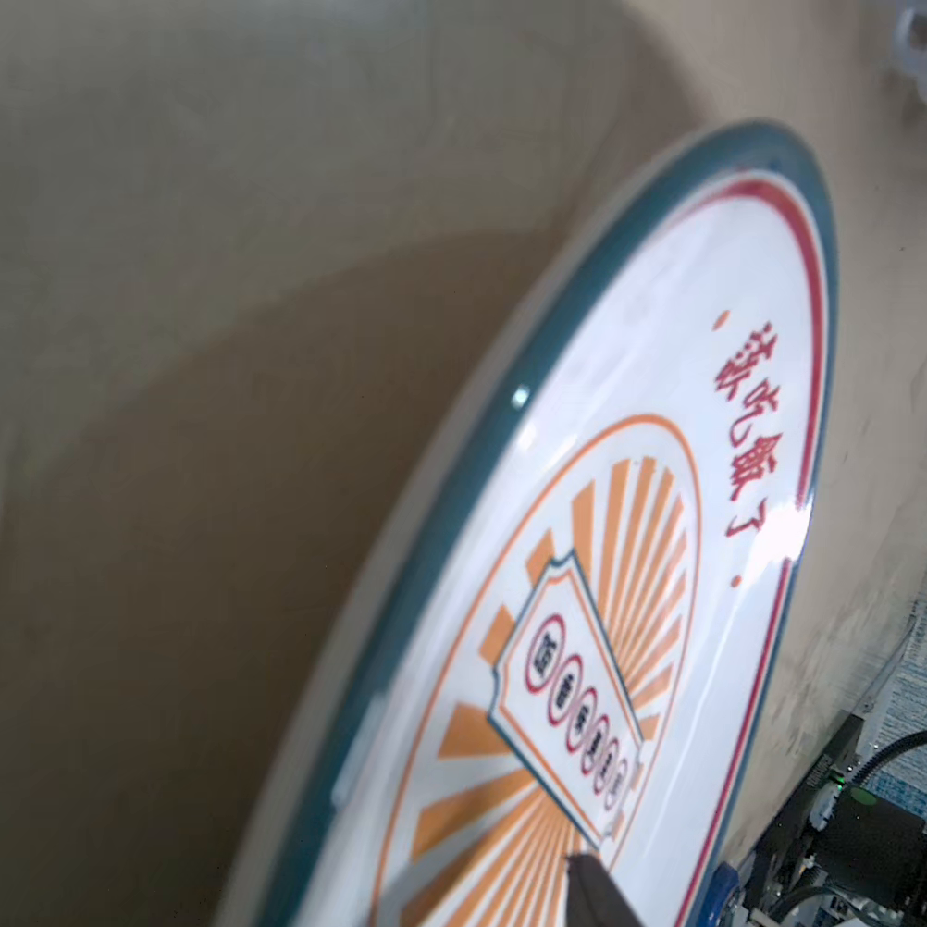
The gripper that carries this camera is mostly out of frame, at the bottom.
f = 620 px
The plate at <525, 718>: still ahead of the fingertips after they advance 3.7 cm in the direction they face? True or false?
false

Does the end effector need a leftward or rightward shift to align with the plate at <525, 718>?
right

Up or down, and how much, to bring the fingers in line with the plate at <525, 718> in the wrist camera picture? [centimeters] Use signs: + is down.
-1.6

